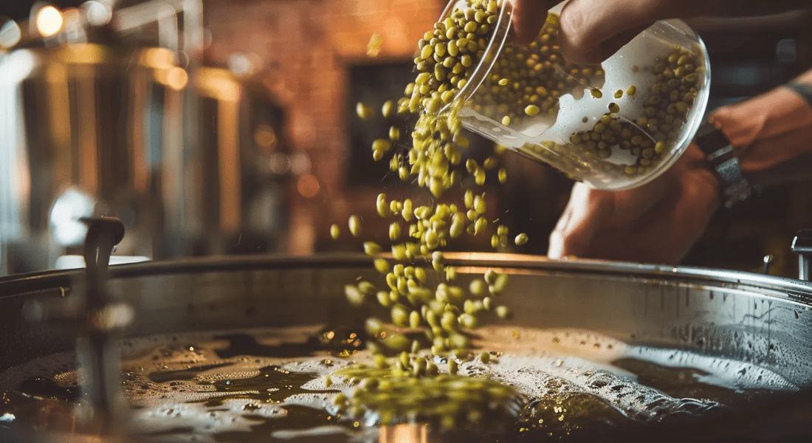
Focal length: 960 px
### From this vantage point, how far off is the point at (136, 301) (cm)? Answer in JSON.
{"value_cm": 54.2}

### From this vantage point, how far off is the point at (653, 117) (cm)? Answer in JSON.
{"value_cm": 47.8}

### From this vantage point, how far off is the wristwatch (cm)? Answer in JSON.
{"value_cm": 65.7}

